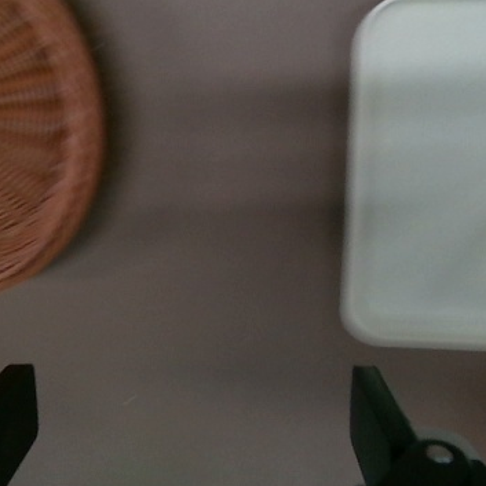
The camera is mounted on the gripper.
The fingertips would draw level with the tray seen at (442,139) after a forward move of 22.5 centimeters.
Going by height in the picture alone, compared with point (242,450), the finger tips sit higher.
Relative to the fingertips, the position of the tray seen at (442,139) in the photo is higher.
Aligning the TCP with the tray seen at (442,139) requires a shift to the right.
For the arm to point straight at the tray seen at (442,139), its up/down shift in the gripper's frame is 5.8 centimeters up.
